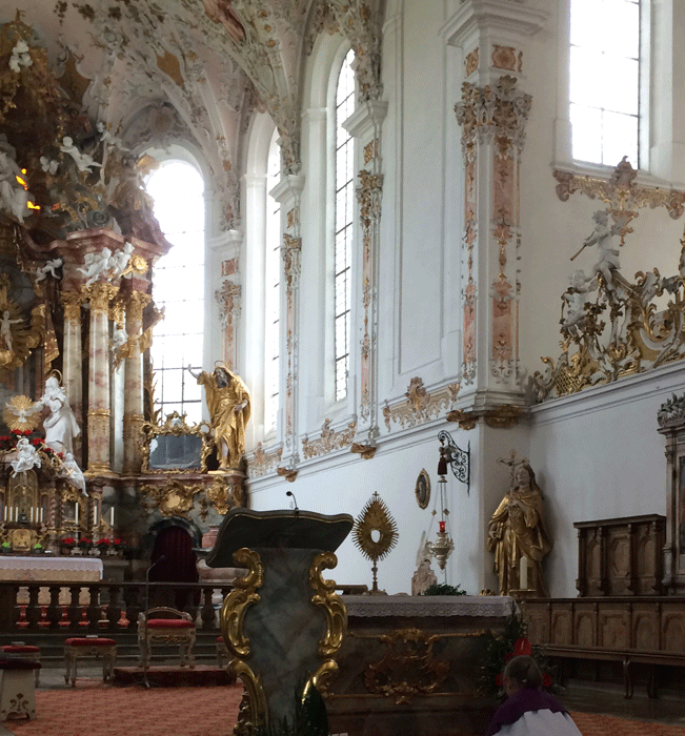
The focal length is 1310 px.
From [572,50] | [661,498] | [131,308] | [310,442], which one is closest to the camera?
[661,498]

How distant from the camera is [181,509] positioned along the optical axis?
93.4 ft

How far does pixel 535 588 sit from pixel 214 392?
503 inches

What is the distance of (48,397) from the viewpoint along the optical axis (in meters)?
28.1

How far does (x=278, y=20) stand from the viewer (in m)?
25.6

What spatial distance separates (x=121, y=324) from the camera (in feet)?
96.4

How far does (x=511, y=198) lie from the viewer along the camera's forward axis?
61.2 feet

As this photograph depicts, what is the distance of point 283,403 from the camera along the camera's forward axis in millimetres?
26686

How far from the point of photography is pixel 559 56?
1933cm

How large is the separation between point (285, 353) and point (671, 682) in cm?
1415

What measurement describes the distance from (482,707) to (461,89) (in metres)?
11.8

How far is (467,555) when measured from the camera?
18.4m

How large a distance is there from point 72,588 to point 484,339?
24.5ft

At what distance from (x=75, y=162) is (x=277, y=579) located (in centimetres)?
2395

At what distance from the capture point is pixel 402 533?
20672mm

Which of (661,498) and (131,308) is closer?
(661,498)

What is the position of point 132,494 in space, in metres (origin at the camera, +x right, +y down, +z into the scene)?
(-4.55, 2.75, 28.51)

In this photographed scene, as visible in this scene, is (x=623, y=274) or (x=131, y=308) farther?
(x=131, y=308)

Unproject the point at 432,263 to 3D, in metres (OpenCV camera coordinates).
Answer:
(1.39, -1.61, 20.17)

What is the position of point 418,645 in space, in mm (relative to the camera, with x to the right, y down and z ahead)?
(565, 2075, 9699)

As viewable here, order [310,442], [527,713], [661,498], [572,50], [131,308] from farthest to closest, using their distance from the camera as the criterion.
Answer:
[131,308], [310,442], [572,50], [661,498], [527,713]

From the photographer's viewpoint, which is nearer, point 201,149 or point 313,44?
point 313,44

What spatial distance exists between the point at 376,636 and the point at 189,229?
2269 centimetres
